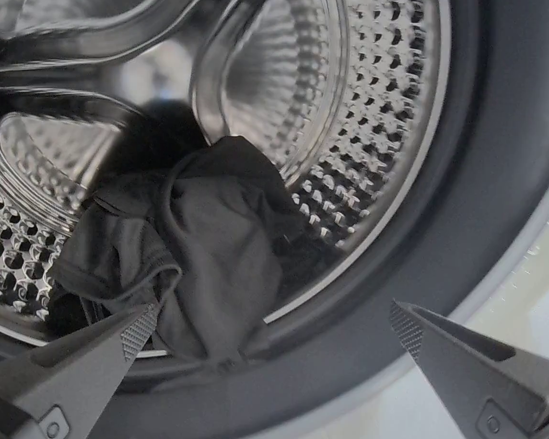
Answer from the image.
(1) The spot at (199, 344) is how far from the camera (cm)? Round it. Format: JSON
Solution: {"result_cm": 13}
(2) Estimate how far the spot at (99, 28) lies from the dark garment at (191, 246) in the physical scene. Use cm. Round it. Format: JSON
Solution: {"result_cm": 23}
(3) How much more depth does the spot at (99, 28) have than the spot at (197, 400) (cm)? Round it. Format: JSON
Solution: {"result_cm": 3}
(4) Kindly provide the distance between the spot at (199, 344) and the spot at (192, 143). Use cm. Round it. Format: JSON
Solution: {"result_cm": 21}
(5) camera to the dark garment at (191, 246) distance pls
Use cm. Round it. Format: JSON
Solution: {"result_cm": 14}
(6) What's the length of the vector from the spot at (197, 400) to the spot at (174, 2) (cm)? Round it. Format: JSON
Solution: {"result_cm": 32}
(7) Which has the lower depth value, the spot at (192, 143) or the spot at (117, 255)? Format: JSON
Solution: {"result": "spot at (117, 255)"}
